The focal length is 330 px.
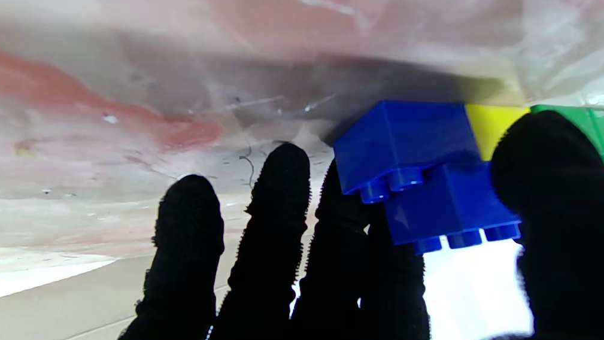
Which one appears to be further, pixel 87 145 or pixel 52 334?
pixel 52 334

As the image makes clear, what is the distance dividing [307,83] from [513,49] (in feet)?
0.161

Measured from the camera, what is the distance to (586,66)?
0.294 feet

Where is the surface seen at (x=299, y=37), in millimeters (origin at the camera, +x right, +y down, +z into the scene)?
(0, -25, 61)

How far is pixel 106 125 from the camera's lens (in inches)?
3.20

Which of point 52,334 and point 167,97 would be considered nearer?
point 167,97

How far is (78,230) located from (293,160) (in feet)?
0.522

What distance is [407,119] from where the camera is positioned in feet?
0.287

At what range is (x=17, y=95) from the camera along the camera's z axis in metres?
0.065

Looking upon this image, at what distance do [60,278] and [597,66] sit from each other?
44.8 centimetres

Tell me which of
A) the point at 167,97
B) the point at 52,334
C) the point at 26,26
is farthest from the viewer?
the point at 52,334

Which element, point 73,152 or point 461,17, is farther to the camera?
point 73,152

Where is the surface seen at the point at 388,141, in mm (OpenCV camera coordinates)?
(23, -7, 85)

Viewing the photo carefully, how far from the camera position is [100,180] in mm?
118

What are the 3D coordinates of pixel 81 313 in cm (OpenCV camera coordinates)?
(-23.1, 15.0, 34.2)

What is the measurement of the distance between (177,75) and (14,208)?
0.117m

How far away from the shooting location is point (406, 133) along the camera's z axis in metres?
0.086

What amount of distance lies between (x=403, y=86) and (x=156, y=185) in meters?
0.102

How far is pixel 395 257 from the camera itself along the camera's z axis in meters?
0.103

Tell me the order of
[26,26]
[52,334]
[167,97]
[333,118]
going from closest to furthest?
1. [26,26]
2. [167,97]
3. [333,118]
4. [52,334]

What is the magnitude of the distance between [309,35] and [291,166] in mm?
45

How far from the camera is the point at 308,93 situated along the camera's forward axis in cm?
8.1

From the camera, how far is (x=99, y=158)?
0.099 metres
